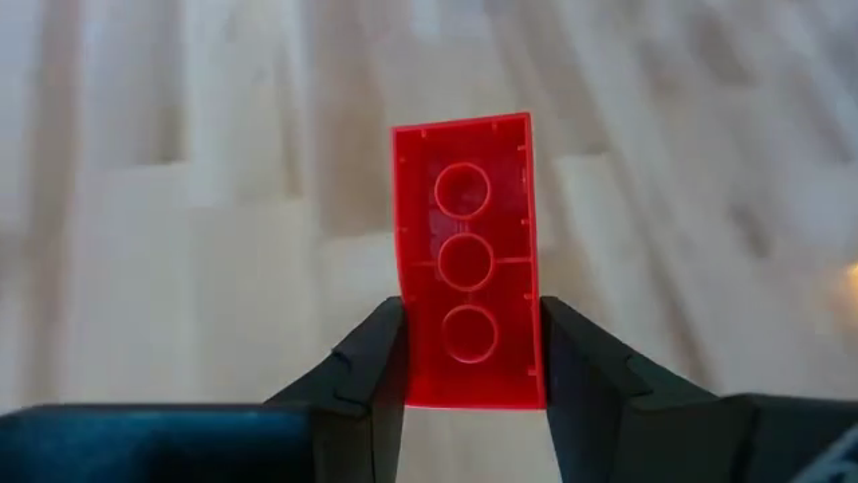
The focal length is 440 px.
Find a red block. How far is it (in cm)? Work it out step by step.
Position in the image: (468, 262)
Opposite edges: (459, 121), (474, 408)
Size in pixels = sqrt((474 - 459)**2 + (408 - 121)**2) = 287 px
Physical size ~ 6.5 cm
Distance = focal length * physical size / size in pixels = 440 * 6.5 / 287 = 10.0 cm
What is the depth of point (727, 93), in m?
0.28
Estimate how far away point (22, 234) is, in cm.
16.6
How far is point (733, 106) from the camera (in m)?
0.28
